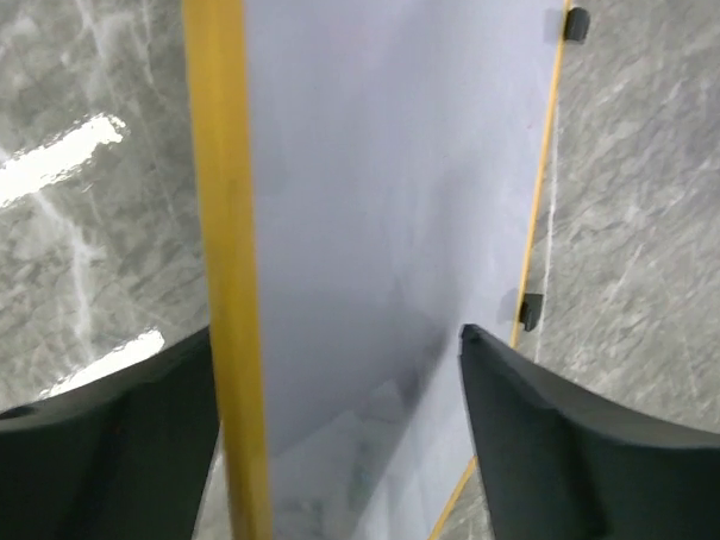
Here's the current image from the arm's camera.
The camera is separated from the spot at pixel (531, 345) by twelve inches.
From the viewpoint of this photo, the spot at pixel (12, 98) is seven inches away.
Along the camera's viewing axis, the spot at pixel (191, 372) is four inches out.
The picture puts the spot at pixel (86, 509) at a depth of three inches.
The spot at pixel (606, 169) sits eleven inches from the camera.
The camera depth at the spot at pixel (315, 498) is four inches.
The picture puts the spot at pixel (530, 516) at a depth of three inches.
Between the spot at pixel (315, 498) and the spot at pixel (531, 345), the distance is nine inches.
